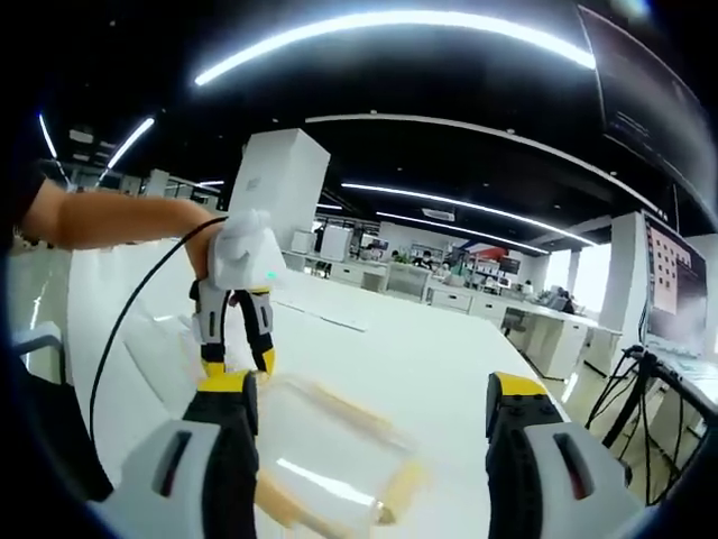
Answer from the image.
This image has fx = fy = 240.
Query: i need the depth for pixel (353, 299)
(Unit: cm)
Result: 92.0 centimetres from the camera.
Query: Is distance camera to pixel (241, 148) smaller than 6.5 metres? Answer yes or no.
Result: Yes
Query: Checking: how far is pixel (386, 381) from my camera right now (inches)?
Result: The camera is 13.5 inches from pixel (386, 381).
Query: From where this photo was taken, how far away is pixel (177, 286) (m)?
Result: The camera is 0.491 metres from pixel (177, 286).
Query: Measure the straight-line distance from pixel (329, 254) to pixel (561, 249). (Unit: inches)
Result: Straight line: 219.3 inches.
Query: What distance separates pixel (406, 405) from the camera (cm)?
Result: About 28.1 centimetres from the camera.
